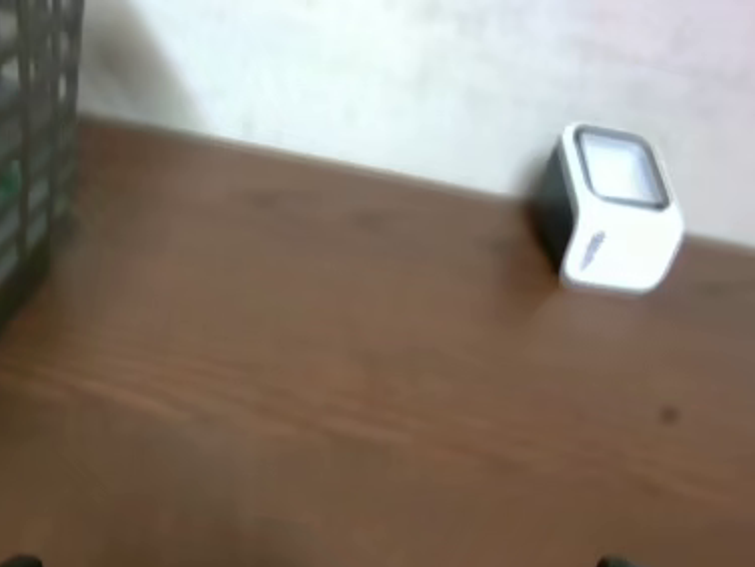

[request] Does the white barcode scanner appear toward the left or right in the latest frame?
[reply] right
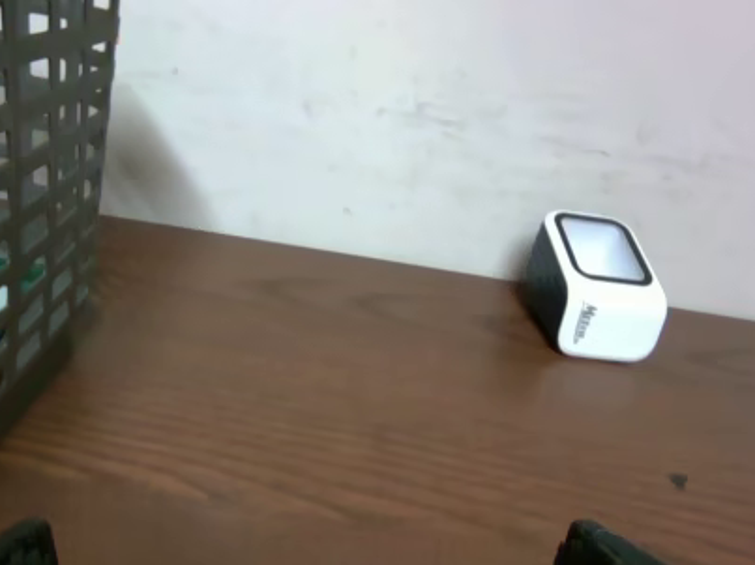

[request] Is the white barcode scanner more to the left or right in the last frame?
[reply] right
